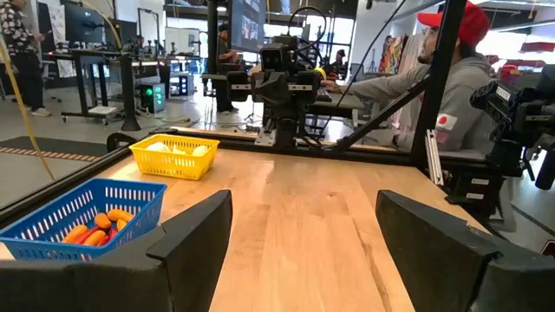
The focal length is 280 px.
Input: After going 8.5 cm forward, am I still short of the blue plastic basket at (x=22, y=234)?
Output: Yes.
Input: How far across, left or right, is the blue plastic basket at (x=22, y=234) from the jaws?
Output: 28.3 cm to the left.
